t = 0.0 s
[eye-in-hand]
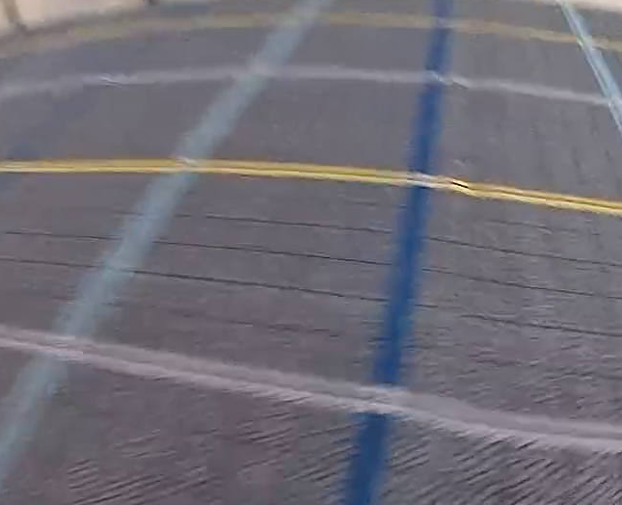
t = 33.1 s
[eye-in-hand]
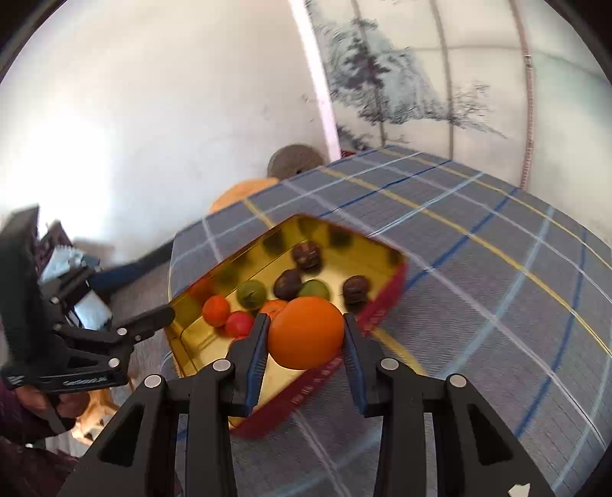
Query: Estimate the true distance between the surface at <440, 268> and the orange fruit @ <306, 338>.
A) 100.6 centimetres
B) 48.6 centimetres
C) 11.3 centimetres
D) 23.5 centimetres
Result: D
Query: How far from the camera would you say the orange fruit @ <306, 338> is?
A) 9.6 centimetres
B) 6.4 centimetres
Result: A
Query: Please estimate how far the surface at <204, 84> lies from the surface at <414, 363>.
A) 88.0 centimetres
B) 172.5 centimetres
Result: B
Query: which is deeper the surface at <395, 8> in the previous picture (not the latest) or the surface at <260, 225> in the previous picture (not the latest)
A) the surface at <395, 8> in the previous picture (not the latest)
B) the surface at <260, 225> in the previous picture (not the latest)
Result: A
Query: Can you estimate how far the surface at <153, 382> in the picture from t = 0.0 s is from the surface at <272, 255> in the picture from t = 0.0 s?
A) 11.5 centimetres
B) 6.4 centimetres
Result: B
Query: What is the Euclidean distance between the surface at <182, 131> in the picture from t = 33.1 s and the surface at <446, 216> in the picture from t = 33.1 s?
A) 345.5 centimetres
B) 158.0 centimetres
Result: B
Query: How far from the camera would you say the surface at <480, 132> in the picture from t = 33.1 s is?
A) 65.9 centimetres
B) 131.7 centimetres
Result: A
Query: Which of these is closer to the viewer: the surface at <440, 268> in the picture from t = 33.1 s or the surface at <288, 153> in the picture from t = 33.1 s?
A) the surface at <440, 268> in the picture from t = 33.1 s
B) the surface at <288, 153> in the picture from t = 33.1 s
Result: A
